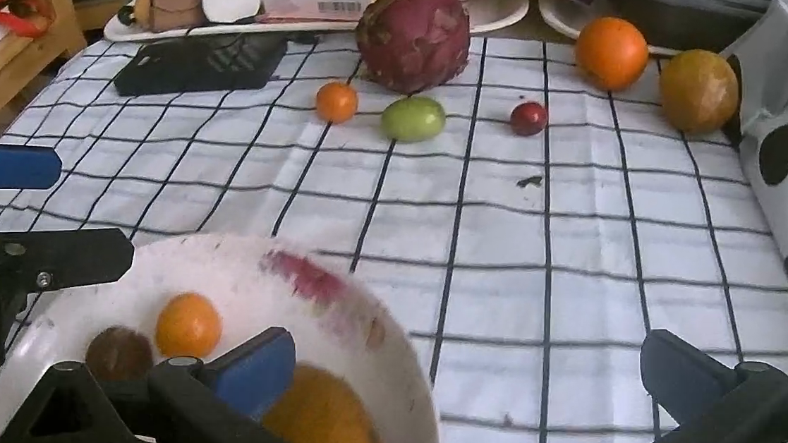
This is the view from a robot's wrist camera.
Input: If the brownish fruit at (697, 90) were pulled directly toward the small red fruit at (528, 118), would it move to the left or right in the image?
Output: left
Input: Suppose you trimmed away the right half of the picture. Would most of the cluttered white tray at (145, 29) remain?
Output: yes
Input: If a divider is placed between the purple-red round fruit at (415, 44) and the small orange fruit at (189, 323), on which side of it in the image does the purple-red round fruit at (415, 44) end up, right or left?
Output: right
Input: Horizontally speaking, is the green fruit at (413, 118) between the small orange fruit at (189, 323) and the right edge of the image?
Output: yes
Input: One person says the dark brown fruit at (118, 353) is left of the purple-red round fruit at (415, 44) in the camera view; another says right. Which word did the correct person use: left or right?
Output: left
